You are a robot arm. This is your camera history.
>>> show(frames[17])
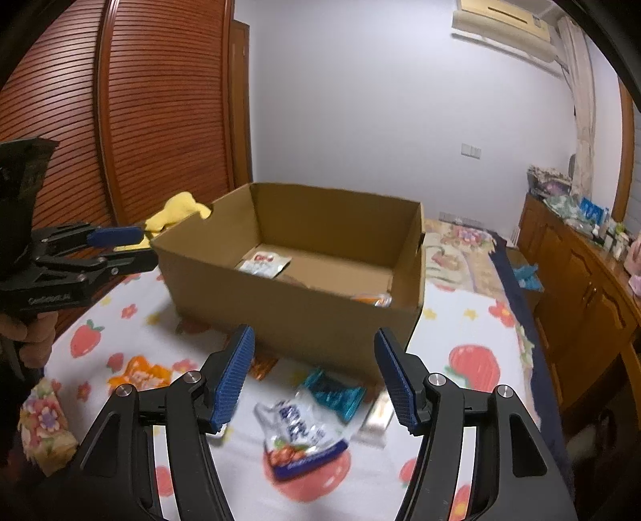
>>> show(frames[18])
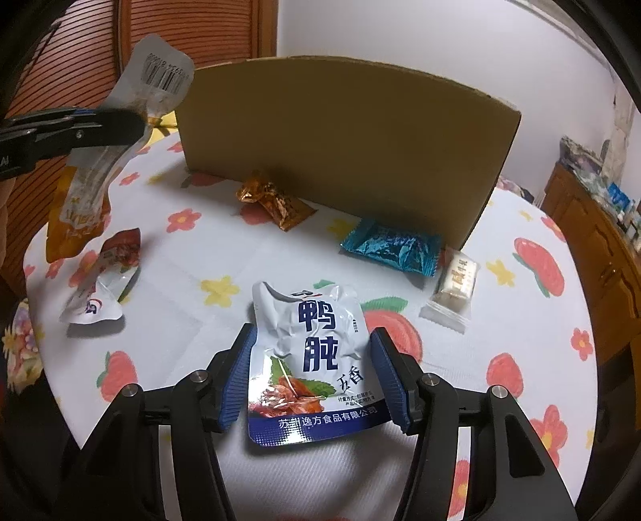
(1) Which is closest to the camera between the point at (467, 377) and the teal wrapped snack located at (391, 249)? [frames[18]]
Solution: the point at (467, 377)
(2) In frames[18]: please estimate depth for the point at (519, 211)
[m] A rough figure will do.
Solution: roughly 0.23 metres
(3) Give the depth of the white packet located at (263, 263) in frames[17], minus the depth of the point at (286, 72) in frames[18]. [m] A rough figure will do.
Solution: 0.28 metres
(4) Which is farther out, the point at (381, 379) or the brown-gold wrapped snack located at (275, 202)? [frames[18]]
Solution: the brown-gold wrapped snack located at (275, 202)
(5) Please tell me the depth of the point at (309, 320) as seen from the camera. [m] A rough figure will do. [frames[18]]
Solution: roughly 0.11 metres
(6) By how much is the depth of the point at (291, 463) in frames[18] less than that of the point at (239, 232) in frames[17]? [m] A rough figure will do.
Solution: 0.33 metres
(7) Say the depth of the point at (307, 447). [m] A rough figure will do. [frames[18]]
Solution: roughly 0.09 metres
